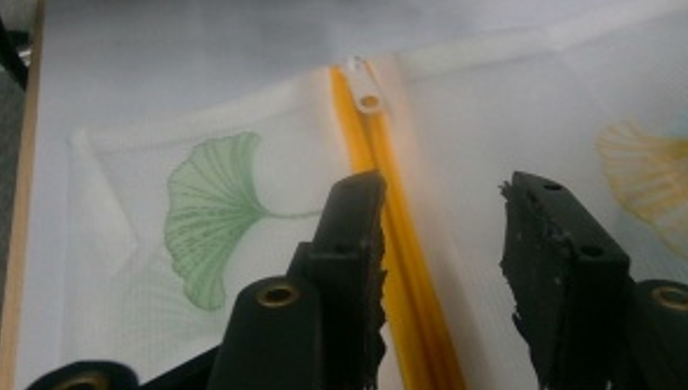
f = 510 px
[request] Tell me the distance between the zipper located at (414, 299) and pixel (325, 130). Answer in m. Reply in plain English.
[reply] Close to 0.061 m.
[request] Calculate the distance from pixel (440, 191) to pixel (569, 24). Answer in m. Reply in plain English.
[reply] Somewhere around 0.079 m.
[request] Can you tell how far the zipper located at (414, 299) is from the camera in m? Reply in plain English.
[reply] That's 0.132 m.
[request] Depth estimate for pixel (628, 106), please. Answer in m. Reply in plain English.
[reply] About 0.148 m.
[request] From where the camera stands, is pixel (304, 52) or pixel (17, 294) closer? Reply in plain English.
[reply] Pixel (17, 294), it seems.
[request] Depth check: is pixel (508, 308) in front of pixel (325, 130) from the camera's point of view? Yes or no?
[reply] Yes
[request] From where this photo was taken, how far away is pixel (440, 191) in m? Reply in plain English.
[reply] 0.146 m.
